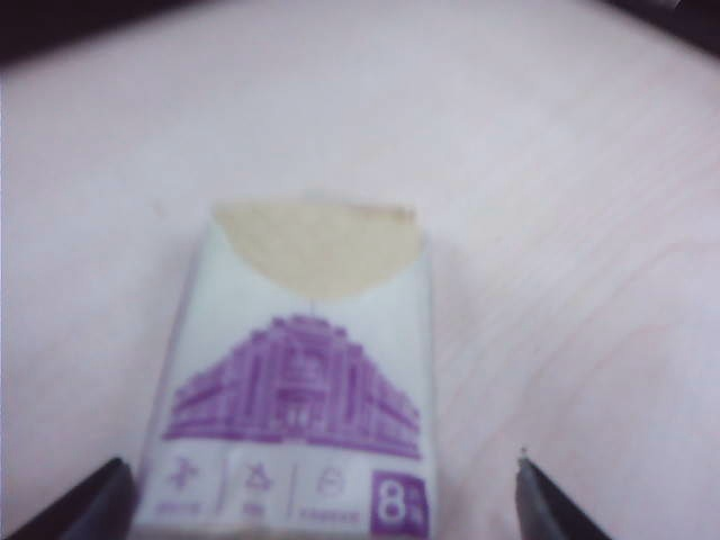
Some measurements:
The depth of the spot at (142, 158) is 6 inches.
From where the picture was taken, the spot at (356, 187) is about 7 inches away.
The camera is separated from the spot at (314, 120) by 7 inches.
From the spot at (142, 158) to the spot at (540, 385) it is 5 inches.
Between the spot at (540, 385) and the spot at (522, 78), the nearer to the camera turns out to be the spot at (540, 385).
The spot at (317, 83) lies at roughly 8 inches from the camera.
